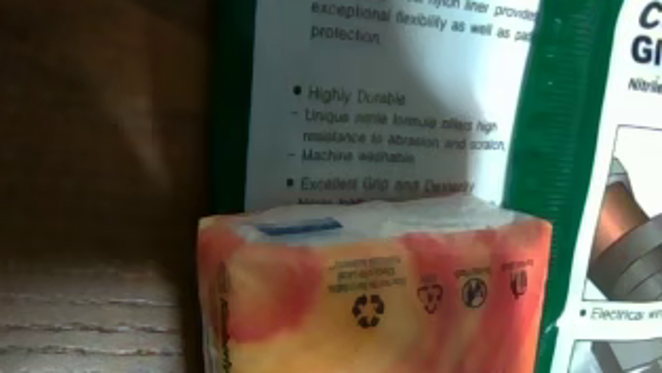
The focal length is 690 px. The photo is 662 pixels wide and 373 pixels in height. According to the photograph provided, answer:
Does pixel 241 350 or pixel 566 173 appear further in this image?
pixel 566 173

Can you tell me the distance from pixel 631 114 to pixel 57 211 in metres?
0.11

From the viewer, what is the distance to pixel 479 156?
12.6 centimetres

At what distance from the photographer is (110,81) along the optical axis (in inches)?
4.26

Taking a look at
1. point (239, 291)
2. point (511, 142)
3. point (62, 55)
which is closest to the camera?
point (239, 291)

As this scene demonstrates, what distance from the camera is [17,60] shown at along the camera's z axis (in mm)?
103

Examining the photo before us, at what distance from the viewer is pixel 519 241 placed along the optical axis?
0.10 m

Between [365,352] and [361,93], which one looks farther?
[361,93]

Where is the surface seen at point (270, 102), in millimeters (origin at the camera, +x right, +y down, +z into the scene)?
(-9, -13, 111)

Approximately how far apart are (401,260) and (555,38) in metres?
0.06

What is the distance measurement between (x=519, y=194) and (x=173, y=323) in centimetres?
6.8

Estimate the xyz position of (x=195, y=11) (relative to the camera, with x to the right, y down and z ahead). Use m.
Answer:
(-0.021, -0.027, 0.111)

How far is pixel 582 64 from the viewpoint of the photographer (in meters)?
0.13

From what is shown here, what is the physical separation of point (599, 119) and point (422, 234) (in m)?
0.06

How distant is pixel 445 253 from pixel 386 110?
1.37 inches

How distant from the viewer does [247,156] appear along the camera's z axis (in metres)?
0.11

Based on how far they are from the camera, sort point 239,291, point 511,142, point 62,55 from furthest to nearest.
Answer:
point 511,142 → point 62,55 → point 239,291

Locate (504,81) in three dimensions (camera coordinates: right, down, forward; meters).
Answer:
(0.032, -0.019, 0.124)

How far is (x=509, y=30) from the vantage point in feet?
0.40

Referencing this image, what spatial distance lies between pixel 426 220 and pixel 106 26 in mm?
56

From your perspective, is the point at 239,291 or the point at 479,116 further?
the point at 479,116

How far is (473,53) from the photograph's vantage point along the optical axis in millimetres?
121

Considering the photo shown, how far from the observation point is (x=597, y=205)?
0.452 feet
